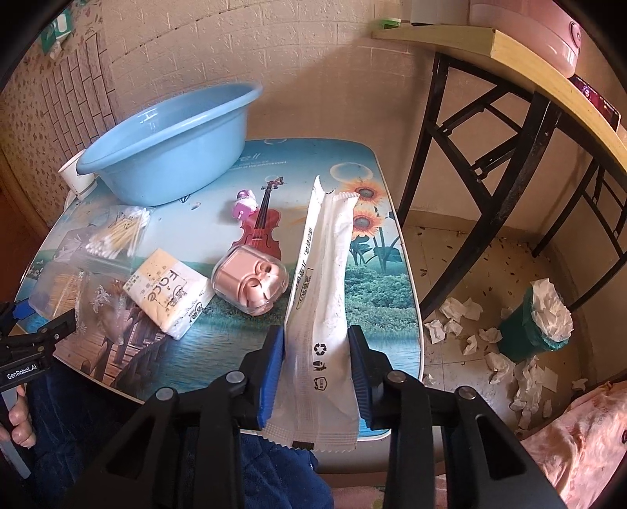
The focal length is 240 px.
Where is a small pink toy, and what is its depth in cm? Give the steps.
Location: (249, 278)
Opposite edges: (232, 304), (266, 254)
Span in the image = √((266 - 232)² + (304 - 254)²) = 60 px
True span ≈ 3.8 cm
Distance = focal length · true span / span in the image = 240 · 3.8 / 60 = 15.2 cm
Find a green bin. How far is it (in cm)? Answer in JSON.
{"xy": [514, 343], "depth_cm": 56.9}
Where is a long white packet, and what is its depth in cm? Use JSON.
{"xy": [314, 412], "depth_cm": 9.1}
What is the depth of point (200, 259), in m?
0.184
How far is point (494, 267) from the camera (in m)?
0.837
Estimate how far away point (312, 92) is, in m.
0.563
